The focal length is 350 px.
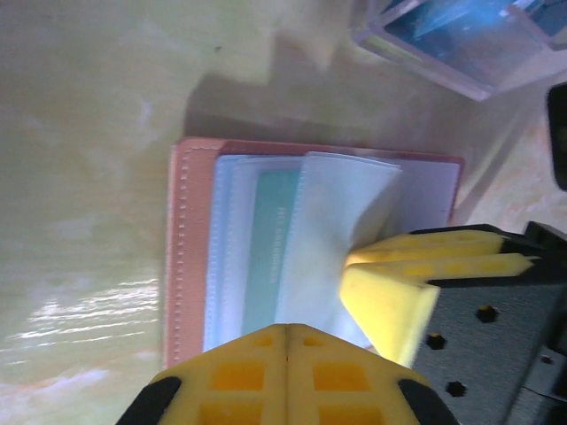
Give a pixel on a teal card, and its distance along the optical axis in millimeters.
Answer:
(271, 248), 125 millimeters

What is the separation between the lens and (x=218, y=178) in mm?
110

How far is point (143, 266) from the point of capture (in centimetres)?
10.7

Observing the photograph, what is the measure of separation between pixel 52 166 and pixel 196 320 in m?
0.067

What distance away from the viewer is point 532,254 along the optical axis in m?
0.121

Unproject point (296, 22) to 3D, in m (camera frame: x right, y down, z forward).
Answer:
(0.004, -0.063, 0.115)

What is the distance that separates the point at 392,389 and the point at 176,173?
8.1 cm

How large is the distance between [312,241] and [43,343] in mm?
90

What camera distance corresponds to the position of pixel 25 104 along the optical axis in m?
0.080

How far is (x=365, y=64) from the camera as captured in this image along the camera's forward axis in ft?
0.449

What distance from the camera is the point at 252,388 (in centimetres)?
7.2

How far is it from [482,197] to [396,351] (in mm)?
154

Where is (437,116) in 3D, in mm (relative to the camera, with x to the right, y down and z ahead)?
(77, -48, 173)

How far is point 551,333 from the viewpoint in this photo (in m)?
0.107

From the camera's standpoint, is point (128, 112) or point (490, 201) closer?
point (128, 112)

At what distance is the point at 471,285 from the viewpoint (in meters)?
0.105

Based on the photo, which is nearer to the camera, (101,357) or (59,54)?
(59,54)

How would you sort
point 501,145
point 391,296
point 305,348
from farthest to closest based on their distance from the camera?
point 501,145 → point 391,296 → point 305,348
